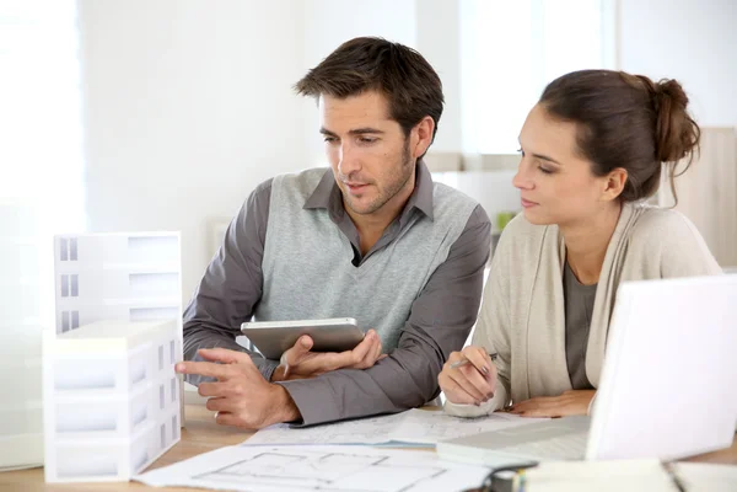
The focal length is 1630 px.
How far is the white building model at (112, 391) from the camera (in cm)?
198.6
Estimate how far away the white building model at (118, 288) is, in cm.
216.1
